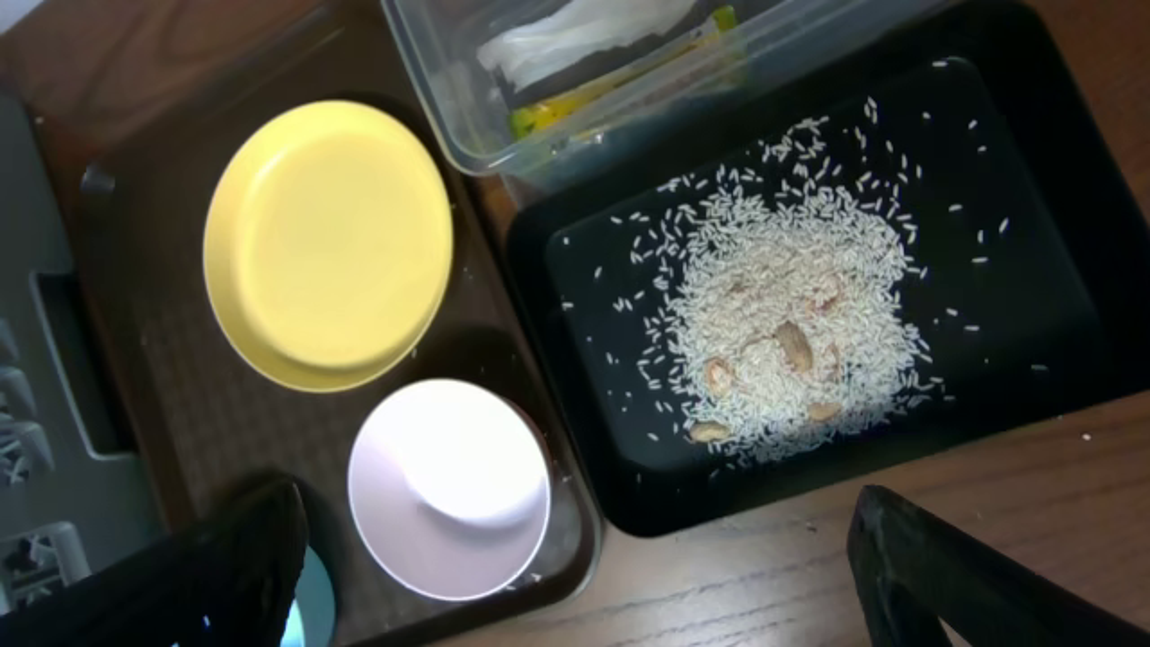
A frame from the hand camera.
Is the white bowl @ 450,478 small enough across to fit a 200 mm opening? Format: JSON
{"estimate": true}

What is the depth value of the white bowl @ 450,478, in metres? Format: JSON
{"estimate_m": 0.361}

